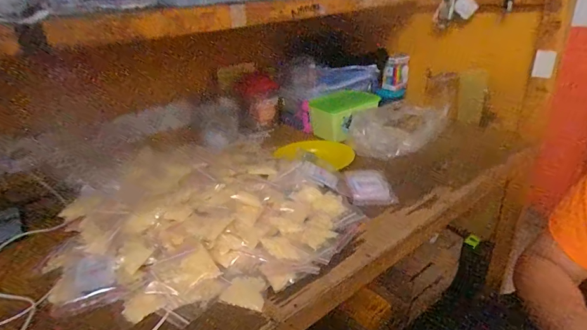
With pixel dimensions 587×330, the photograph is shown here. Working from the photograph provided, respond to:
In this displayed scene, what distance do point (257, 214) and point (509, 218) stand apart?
3.018 feet

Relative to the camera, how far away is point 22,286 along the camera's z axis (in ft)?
1.985

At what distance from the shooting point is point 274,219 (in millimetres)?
674

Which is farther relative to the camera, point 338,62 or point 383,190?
point 338,62

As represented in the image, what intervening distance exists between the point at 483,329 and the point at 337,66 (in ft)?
2.786

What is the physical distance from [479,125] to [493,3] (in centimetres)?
33.1

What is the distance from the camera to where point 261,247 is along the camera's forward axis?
1.958 feet

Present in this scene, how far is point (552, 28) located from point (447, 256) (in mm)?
685

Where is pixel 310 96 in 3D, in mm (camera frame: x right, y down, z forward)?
(57, -233, 1219)

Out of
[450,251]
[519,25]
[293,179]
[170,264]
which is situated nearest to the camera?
[170,264]

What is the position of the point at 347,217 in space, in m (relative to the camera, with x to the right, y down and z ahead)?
(0.107, 0.103, 0.711)

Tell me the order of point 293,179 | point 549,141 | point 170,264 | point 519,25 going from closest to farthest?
point 170,264
point 293,179
point 519,25
point 549,141

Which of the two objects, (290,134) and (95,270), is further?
(290,134)

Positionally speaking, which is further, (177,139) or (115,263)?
(177,139)

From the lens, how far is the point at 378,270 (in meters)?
0.629

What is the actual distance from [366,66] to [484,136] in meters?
0.421

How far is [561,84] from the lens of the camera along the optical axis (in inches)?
59.36

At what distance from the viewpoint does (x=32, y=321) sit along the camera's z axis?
0.515 meters

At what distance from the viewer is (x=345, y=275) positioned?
0.578 metres

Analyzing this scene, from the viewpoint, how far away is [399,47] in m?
1.175

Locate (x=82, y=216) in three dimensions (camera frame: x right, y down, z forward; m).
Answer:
(-0.424, 0.104, 0.722)

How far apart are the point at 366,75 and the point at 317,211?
655 millimetres

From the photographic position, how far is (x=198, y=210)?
2.181 feet
